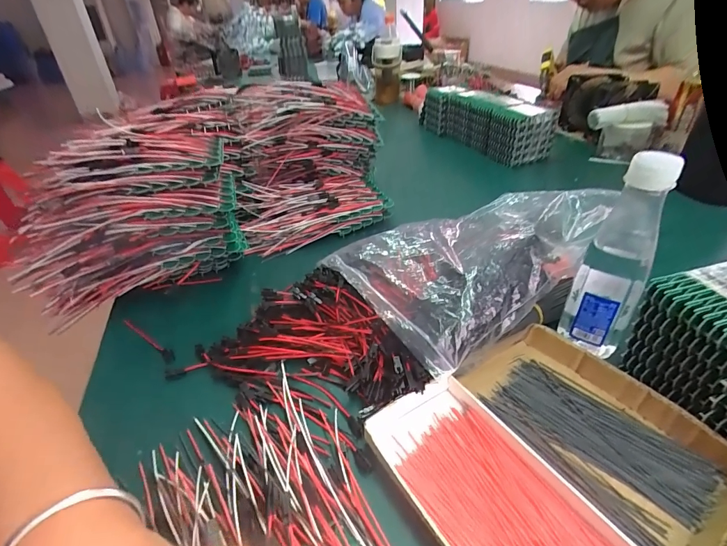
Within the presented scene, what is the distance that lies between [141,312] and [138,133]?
0.227 m

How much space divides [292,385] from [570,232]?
33.0 cm

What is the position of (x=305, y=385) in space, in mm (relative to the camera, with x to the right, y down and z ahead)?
(-54, 105, 366)

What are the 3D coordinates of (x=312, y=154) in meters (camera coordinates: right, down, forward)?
(-0.084, -0.196, 0.643)

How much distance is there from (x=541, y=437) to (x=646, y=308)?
0.465 ft

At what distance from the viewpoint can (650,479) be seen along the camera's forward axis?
0.276m

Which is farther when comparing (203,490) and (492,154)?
(492,154)

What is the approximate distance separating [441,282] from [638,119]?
673mm

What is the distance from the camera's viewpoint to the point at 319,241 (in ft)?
1.907

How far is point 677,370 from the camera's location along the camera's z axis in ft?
1.035

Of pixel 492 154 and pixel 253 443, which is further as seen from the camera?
pixel 492 154

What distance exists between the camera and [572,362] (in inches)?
14.21

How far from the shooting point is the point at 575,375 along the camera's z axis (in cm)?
35.7

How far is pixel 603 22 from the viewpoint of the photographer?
1.062 meters

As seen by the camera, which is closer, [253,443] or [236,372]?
[253,443]

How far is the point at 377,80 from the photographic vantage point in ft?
4.179

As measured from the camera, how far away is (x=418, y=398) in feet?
1.120

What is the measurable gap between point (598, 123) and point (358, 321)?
666mm

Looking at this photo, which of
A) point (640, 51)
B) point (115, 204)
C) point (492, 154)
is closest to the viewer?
point (115, 204)

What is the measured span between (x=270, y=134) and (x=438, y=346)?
1.459 feet

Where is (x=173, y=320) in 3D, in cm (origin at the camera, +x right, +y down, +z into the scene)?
(-21.9, 5.4, 45.1)

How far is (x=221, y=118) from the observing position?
1.944 ft

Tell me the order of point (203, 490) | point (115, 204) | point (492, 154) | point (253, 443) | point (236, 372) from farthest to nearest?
point (492, 154)
point (115, 204)
point (236, 372)
point (253, 443)
point (203, 490)
